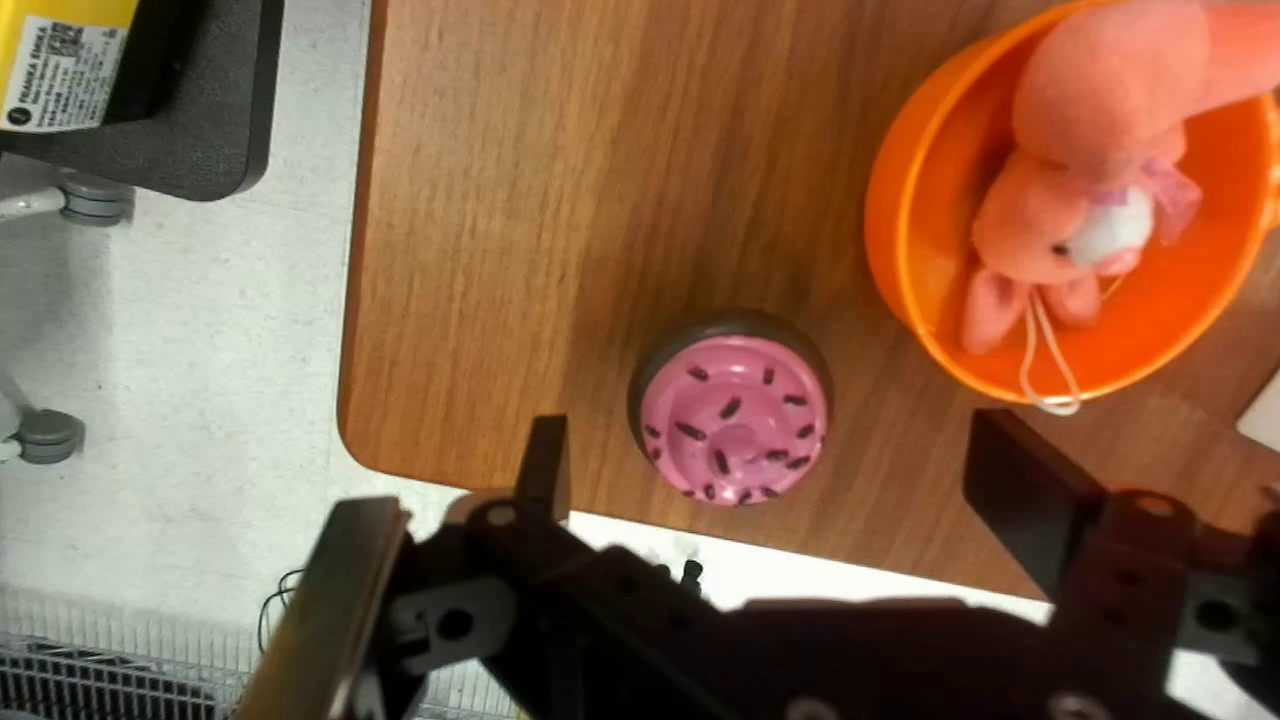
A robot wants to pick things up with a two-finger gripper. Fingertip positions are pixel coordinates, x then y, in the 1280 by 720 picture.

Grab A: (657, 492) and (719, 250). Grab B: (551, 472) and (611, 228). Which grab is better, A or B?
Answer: A

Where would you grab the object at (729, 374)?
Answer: [[608, 434], [851, 338]]

